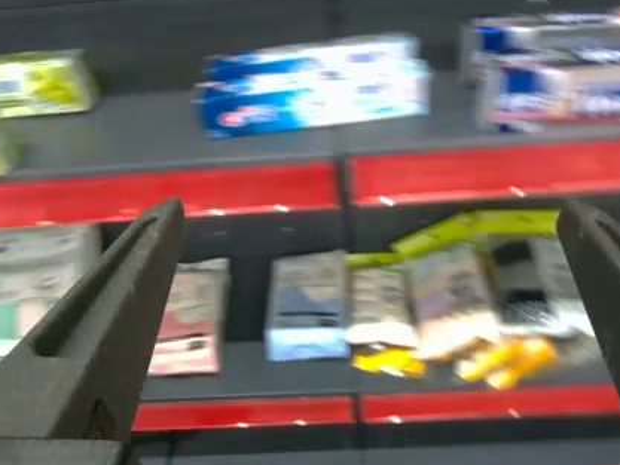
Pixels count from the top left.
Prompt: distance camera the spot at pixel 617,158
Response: 39.7 cm

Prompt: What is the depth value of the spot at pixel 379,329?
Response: 73.0 cm

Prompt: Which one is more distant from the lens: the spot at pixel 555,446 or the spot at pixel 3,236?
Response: The spot at pixel 555,446

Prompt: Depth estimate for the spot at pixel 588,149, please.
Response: 39.5 cm

